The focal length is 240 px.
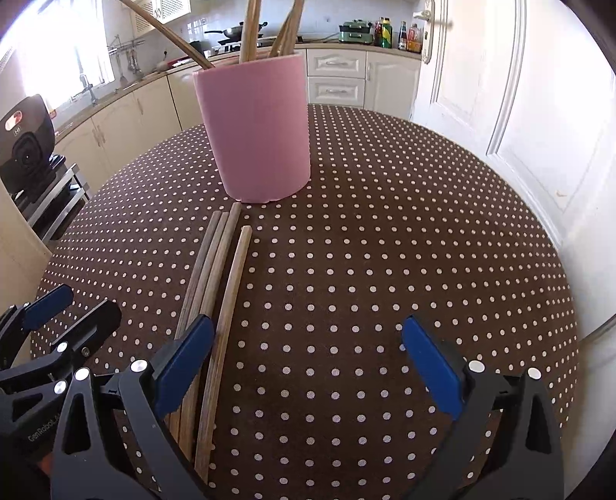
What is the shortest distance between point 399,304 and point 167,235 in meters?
0.169

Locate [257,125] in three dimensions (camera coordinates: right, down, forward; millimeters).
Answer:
(-31, -79, 132)

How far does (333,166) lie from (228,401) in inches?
7.79

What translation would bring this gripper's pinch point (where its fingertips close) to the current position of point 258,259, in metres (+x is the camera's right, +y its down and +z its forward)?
(-0.031, -0.031, 0.015)

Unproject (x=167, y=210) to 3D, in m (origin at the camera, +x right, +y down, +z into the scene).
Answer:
(-0.122, -0.035, 0.180)

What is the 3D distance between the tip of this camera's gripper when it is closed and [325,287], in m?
0.018

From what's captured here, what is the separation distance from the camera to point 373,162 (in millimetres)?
212

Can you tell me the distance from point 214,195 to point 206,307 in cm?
10.7

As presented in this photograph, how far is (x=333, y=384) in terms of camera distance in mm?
97

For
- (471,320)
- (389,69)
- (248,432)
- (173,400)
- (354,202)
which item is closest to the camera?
(173,400)

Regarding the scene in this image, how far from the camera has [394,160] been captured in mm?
214

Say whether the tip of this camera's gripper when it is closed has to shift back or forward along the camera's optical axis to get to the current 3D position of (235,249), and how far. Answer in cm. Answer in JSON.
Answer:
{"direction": "forward", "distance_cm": 1.9}

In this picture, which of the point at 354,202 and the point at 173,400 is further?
the point at 354,202

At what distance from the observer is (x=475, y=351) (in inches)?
3.86

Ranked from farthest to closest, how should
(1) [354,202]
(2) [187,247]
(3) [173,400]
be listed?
(1) [354,202] → (2) [187,247] → (3) [173,400]

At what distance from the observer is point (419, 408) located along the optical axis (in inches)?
3.34

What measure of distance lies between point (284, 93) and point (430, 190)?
144mm

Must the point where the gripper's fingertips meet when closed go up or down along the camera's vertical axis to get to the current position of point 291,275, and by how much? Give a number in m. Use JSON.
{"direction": "up", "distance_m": 0.022}

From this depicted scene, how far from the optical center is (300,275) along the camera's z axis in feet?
0.447

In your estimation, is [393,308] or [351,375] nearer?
[351,375]

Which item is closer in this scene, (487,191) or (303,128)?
(303,128)

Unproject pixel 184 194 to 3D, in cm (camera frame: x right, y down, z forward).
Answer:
(-11.2, -5.2, 19.3)

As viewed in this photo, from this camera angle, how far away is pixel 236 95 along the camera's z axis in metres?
0.114

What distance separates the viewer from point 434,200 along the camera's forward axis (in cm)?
17.8

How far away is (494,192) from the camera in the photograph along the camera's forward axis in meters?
0.187

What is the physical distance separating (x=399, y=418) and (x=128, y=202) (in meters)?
0.290

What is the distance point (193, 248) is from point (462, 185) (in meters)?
0.241
